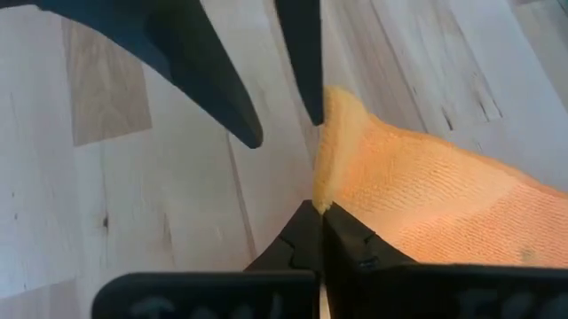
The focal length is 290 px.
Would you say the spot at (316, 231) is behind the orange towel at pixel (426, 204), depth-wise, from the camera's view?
no

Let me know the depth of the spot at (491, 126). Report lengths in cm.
18.5 centimeters

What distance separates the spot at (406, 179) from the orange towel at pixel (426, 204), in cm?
1.7 centimeters

